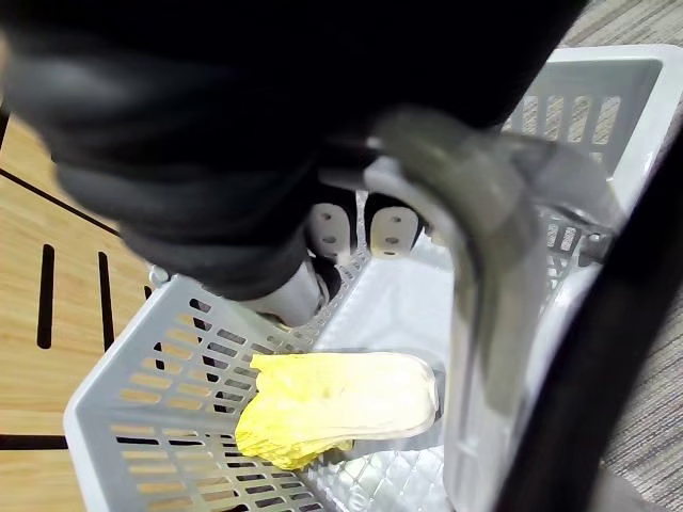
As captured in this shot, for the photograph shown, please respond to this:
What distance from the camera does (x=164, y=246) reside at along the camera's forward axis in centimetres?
6.8

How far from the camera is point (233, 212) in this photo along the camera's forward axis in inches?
2.43

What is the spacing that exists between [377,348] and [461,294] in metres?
0.295

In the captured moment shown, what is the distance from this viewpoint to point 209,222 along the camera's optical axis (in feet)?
0.204

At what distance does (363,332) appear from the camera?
0.367m

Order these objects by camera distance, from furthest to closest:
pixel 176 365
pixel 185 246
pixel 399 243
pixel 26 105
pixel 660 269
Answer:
pixel 176 365 → pixel 660 269 → pixel 399 243 → pixel 185 246 → pixel 26 105

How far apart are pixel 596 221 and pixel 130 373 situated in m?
0.307

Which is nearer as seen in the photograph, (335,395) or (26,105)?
(26,105)

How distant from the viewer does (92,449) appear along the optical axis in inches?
8.58

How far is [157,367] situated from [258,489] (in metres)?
0.146

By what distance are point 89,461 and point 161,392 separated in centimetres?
7.4

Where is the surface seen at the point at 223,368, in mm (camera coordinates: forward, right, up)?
(325, -111, -101)

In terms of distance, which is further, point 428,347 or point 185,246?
point 428,347

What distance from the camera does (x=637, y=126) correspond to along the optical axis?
15.0 centimetres

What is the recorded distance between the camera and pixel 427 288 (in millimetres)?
358

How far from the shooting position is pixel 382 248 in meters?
0.102

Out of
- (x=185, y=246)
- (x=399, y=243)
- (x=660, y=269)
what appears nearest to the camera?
(x=185, y=246)

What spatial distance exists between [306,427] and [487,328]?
0.274 m

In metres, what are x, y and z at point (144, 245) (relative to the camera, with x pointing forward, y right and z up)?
(0.069, -0.041, 0.005)

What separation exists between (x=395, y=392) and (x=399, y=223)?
0.227 metres

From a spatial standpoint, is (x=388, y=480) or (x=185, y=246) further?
(x=388, y=480)

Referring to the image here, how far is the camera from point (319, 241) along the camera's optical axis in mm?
98

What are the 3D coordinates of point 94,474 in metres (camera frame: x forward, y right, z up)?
(0.204, -0.153, -0.132)
